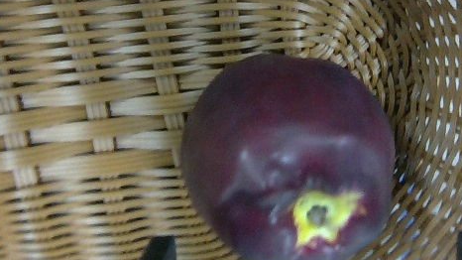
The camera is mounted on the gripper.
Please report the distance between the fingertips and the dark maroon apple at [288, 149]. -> 41 millimetres from the fingertips.
